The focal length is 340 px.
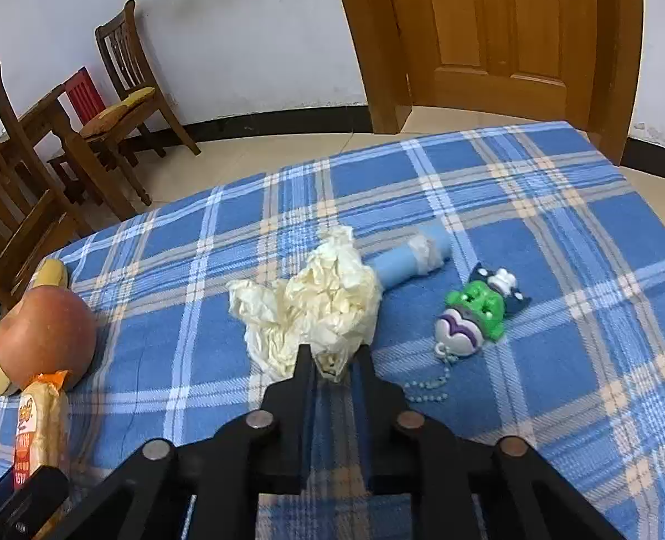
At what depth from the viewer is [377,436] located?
7.6 cm

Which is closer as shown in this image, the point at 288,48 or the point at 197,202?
the point at 197,202

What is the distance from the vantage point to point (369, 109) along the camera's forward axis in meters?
1.212

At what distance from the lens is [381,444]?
7.3 cm

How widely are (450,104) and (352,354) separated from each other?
1.429 meters

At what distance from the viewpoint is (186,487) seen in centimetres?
6.3

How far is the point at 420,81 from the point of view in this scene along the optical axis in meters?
1.230

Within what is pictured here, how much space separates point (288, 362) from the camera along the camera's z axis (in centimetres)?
12.5

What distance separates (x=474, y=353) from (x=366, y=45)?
116.9 cm

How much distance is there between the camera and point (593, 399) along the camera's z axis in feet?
0.329

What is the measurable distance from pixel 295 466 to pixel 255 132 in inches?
65.71

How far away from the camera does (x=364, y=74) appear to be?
3.531 ft

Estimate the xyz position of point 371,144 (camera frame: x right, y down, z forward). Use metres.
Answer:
(0.151, -0.488, 1.253)

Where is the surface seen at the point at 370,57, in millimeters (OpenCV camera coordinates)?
(132, -742, 1014)

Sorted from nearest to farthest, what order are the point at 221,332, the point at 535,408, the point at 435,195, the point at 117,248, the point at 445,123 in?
the point at 535,408 < the point at 221,332 < the point at 435,195 < the point at 117,248 < the point at 445,123

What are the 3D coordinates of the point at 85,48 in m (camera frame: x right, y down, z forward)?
(-1.398, -1.259, 1.227)

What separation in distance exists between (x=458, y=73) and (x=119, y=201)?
1.412 metres

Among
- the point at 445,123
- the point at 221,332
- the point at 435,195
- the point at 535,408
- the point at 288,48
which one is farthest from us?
the point at 445,123

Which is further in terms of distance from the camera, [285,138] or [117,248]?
[285,138]

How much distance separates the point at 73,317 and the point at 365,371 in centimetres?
17.5

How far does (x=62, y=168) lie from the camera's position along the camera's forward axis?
1.623 meters

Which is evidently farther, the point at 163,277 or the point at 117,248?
the point at 117,248

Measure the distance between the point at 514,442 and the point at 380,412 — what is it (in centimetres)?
3.6
